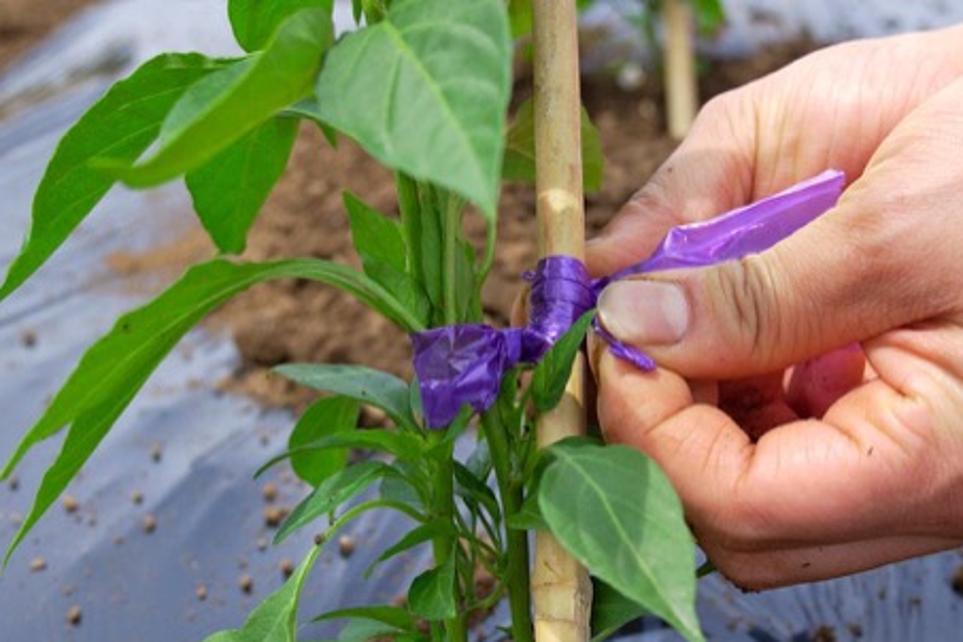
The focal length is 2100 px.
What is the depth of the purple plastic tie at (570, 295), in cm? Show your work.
Edge pixels: (420, 407), (837, 170)
Actual size ≈ 7.3 cm
Size in pixels = √((837 - 420)² + (407 - 170)²) = 480 px
Depth = focal length · actual size / size in pixels = 2100 · 7.3 / 480 = 31.9 cm
